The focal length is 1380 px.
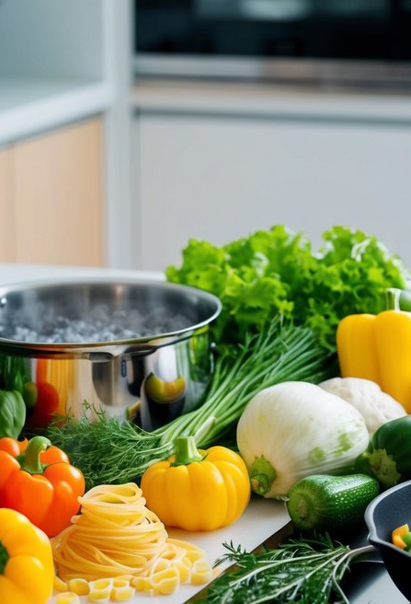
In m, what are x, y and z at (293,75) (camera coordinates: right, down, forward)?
(0.23, -0.60, 3.70)

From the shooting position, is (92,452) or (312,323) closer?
(92,452)

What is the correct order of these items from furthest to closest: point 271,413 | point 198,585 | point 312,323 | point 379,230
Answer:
1. point 379,230
2. point 312,323
3. point 271,413
4. point 198,585

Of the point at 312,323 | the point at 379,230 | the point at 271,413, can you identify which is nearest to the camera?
the point at 271,413

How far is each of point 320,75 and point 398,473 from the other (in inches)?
101

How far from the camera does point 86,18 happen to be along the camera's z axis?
12.4ft

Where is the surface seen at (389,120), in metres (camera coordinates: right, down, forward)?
(0.46, -0.46, 3.51)

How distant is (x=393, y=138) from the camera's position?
11.4ft

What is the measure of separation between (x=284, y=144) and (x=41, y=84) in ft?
2.23

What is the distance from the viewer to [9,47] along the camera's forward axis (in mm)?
3903

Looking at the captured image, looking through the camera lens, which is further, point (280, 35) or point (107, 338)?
point (280, 35)

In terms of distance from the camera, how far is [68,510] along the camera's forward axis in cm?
114

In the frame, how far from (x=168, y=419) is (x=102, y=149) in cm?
248

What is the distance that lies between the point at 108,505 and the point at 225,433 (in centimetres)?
28

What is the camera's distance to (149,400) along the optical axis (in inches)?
51.4

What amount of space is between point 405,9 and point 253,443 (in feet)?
8.22

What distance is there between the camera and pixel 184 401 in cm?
136

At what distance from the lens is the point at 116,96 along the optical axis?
3765 millimetres

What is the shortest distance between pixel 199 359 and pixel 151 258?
8.12 feet

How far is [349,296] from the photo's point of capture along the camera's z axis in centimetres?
157

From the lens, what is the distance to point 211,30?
377 cm

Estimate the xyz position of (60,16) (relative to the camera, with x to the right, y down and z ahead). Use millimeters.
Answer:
(-392, -770, 3817)

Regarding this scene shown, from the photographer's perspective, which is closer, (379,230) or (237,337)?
(237,337)
